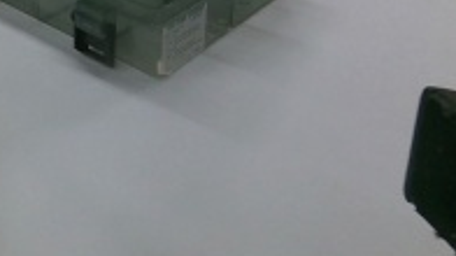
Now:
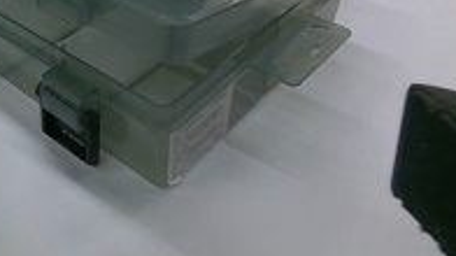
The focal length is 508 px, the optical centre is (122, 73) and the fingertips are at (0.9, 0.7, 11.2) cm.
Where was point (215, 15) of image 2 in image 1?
out of view
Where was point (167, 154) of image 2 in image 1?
[161, 45]
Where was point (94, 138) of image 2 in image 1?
[111, 44]
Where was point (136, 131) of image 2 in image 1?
[139, 33]
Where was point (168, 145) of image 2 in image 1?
[161, 38]
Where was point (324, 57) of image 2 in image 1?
out of view
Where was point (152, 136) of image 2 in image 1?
[150, 33]
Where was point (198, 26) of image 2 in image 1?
out of view
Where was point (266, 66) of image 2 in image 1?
out of view
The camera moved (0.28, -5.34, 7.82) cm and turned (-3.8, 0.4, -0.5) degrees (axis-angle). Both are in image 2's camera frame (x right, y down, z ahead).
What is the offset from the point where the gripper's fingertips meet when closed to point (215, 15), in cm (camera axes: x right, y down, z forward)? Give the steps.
In image 1: out of view, so can't triangulate
Depth ~ 14.5 cm
Right of the camera = (x - centre x) * depth / focal length = (215 - 122) * 14.5 / 508 = 2.7 cm
Down from the camera = (y - centre y) * depth / focal length = (15 - 73) * 14.5 / 508 = -1.7 cm
Offset = (right, down, depth) - fingertips = (2.7, -1.7, 14.5) - (0.9, 0.7, 11.2) = (1.8, -2.4, 3.3) cm
Would the fingertips close on that exact spot? no
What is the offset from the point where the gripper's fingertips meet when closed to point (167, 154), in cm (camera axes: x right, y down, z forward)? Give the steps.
In image 1: (161, 45)
Lens distortion: small
With the camera's turn undone = (161, 45) rotated by (3.8, -0.4, 0.5) degrees = (158, 11)
Disparity in y = 11 - 154 = -143 px
Pixels from centre = 11 - 73 = -62 px
Depth = (focal length * move down - pixels from centre * move ahead) / disparity = (508 * (-5.34) - (-62) * 7.82) / (-143) = (-2712.72 - (-484.84)) / (-143) = -2227.88 / (-143) = 15.6 cm
Right of the camera = (x - centre x) * depth / focal length = (167 - 122) * 15.6 / 508 = 1.4 cm
Down from the camera = (y - centre y) * depth / focal length = (154 - 73) * 15.6 / 508 = 2.5 cm
Offset = (right, down, depth) - fingertips = (1.4, 2.5, 15.6) - (0.9, 0.7, 11.2) = (0.5, 1.8, 4.4) cm
Would the fingertips close on that exact spot? no
